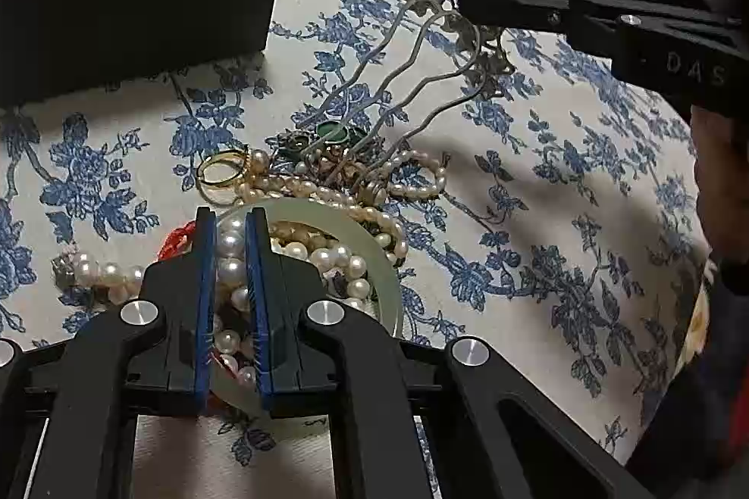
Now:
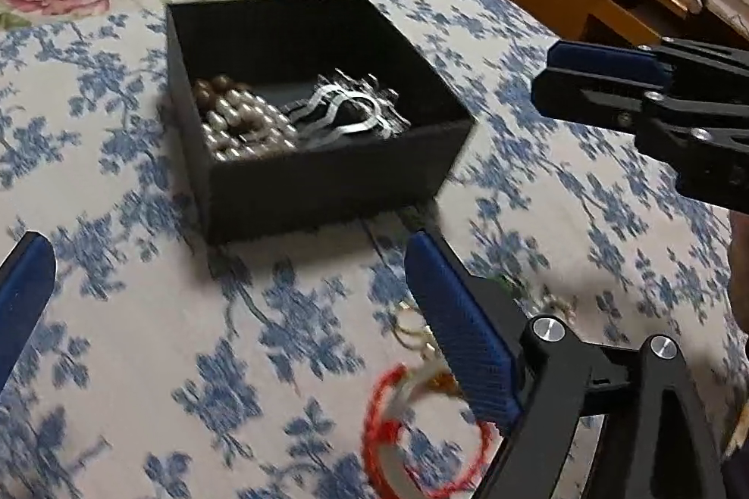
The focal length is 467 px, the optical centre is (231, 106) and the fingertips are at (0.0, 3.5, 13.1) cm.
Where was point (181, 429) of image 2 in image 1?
out of view
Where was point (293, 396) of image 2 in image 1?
[71, 258]
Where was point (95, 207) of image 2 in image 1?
out of view
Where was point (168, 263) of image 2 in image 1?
out of view
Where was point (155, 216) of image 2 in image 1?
out of view
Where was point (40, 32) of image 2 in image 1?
out of view
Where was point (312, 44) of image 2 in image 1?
out of view
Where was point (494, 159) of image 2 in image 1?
[341, 16]
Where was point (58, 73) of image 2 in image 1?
out of view
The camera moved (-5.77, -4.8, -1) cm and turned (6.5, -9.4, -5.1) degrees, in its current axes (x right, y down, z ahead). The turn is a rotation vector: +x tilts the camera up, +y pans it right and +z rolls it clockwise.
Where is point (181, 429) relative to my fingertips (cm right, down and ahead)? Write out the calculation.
In image 1: out of view, so can't triangulate
Estimated depth ≈ 13.9 cm
Right of the camera ≈ -1.8 cm
Down from the camera ≈ 11.7 cm
Offset = (right, down, depth) - fingertips = (-1.8, 11.7, 13.9) - (0.0, 3.5, 13.1) = (-1.8, 8.2, 0.8) cm
Is that point where the fingertips would close? no
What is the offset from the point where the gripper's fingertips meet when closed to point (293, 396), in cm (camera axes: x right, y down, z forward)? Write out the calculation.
In image 1: (71, 258)
Lens distortion: too large to triangulate
Estimated depth ≈ 15.2 cm
Right of the camera ≈ 2.4 cm
Down from the camera ≈ 11.1 cm
Offset = (right, down, depth) - fingertips = (2.4, 11.1, 15.2) - (0.0, 3.5, 13.1) = (2.4, 7.6, 2.1) cm
Is that point where the fingertips would close? no
